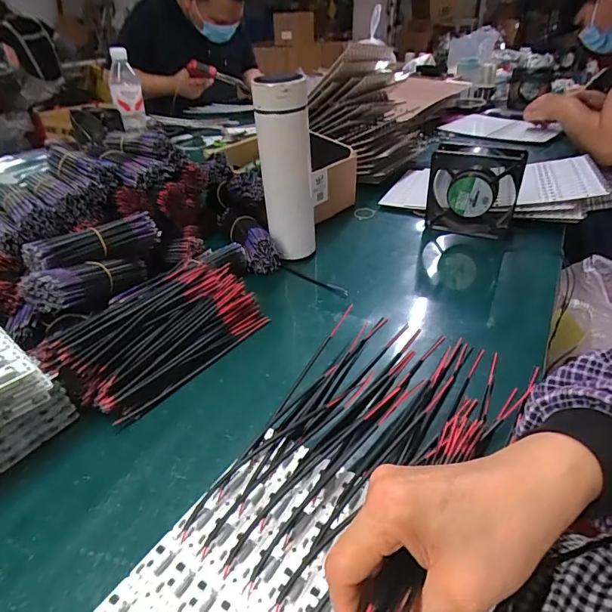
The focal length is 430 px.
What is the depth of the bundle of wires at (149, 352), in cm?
44.3
